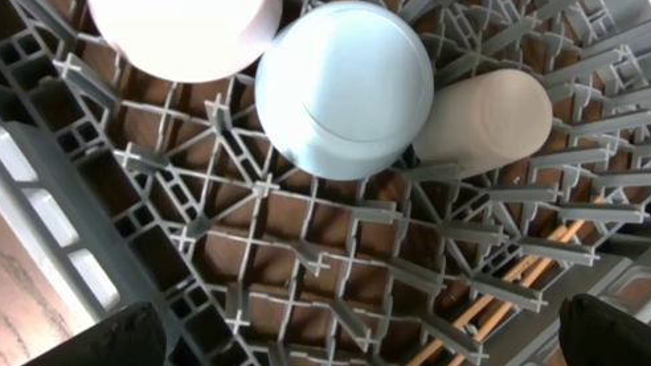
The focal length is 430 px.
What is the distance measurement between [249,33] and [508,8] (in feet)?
0.790

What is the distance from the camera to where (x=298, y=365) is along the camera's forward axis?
324 mm

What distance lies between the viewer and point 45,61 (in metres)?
0.299

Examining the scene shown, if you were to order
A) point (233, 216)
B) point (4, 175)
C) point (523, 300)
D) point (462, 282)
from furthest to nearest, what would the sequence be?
point (462, 282) > point (233, 216) > point (523, 300) > point (4, 175)

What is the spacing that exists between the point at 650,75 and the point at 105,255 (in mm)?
481

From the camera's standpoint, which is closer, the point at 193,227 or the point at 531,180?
the point at 193,227

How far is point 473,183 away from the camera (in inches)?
13.92

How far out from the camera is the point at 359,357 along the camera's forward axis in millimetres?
326

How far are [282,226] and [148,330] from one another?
0.238 meters

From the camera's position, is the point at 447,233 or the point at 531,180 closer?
the point at 447,233

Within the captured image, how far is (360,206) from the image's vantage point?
0.326 metres

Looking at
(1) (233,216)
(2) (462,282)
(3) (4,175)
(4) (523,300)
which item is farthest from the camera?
(2) (462,282)

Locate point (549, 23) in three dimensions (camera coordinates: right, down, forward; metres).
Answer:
(0.206, -0.147, 0.375)

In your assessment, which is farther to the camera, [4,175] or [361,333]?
[361,333]

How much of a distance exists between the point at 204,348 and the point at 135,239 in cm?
9.0

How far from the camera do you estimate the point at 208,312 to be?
0.313 m

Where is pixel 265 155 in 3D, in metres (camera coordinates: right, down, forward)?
(-0.044, -0.021, 0.325)

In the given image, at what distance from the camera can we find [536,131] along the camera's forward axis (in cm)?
26.1

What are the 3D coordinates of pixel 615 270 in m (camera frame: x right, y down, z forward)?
(0.235, 0.071, 0.332)

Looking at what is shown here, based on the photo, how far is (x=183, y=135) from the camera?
0.317 metres

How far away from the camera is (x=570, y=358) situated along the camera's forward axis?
0.082 m

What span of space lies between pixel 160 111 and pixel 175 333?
154 mm

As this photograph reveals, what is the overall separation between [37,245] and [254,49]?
0.527 feet
